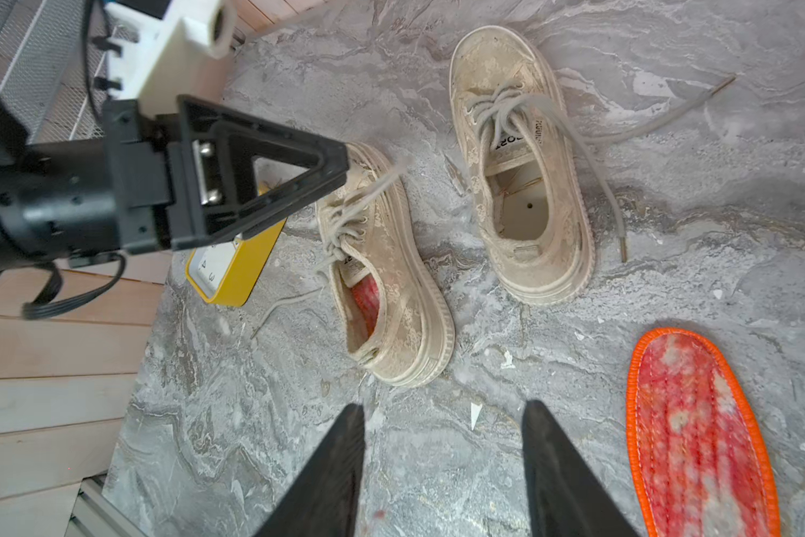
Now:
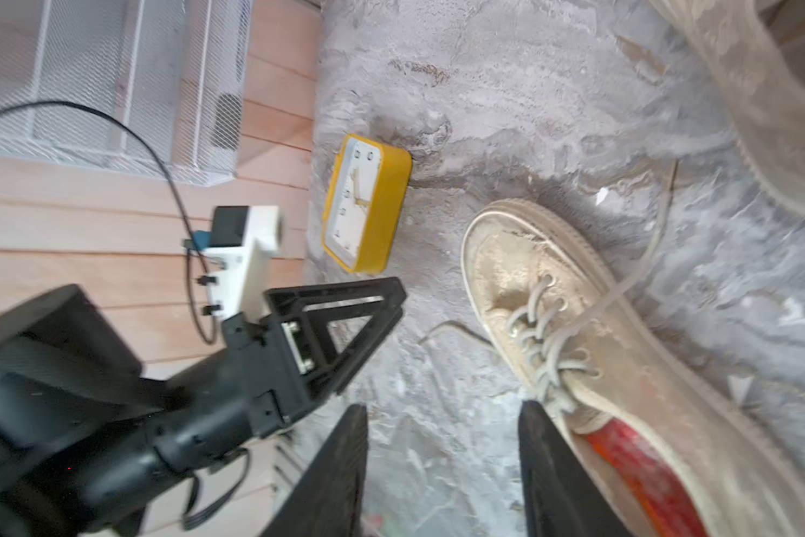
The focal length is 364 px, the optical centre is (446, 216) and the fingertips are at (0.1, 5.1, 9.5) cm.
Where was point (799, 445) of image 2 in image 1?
[499, 450]
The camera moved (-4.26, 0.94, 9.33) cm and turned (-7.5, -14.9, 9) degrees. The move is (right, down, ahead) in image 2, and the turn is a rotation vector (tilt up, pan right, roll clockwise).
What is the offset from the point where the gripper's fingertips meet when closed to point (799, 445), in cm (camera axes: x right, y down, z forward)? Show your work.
Same point in image 1: (499, 450)
Lens distortion: small
With the camera's turn undone = (499, 450) rotated by (7.5, 14.9, -9) degrees = (628, 386)
Disparity in x = 628 − 799 = -171 px
Pixels from centre = 628 − 446 = 182 px
Depth = (focal length × move right − pixels from centre × move ahead) / disparity = (364 × (-4.26) − 182 × 9.33) / (-171) = (-1550.64 − 1698.06) / (-171) = -3248.7 / (-171) = 19.0 cm
Right of the camera ≈ 18.5 cm
Down from the camera ≈ 11.2 cm
Offset = (right, down, depth) − fingertips = (18.5, 11.2, 19.0) − (0.1, 5.1, 9.5) = (18.4, 6.1, 9.5) cm
Would the fingertips close on that exact spot? no
